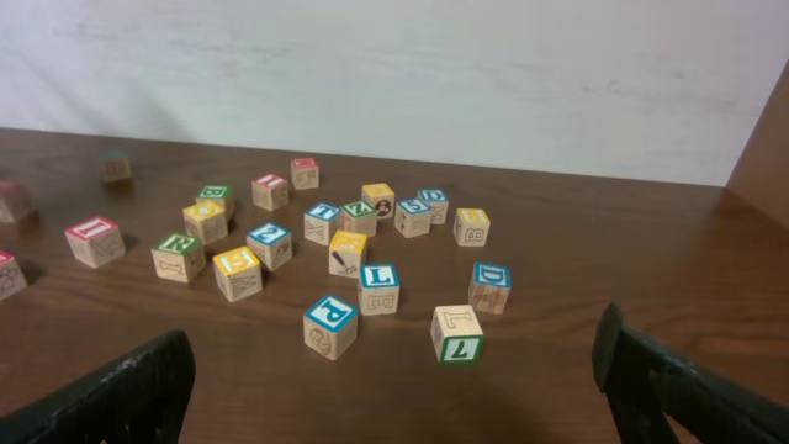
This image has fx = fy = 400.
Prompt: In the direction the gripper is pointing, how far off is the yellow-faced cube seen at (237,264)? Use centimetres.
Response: 21.2 centimetres

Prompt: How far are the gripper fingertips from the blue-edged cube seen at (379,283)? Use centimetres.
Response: 22.7 centimetres

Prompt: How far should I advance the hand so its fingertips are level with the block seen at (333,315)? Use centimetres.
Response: 16.0 centimetres

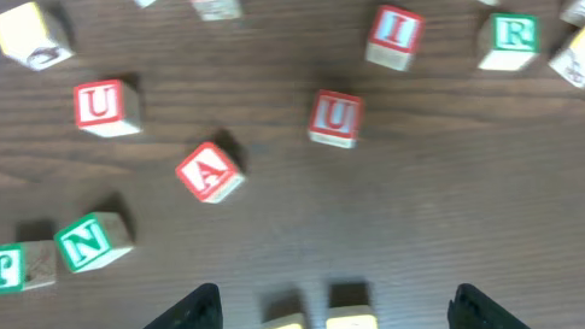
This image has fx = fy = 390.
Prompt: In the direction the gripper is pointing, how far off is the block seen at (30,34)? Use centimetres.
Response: 21.2 centimetres

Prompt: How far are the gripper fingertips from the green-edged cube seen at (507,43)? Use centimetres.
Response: 24.3 centimetres

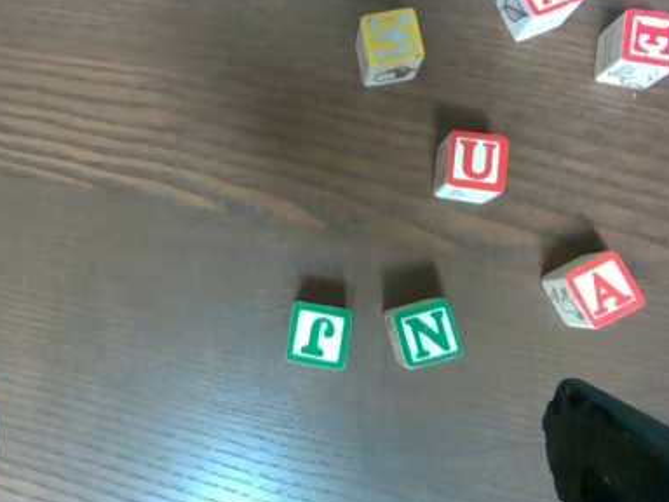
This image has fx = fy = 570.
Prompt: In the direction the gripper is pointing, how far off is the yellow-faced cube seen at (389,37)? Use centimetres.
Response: 25.1 centimetres

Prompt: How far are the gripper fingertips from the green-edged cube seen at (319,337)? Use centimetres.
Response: 19.6 centimetres

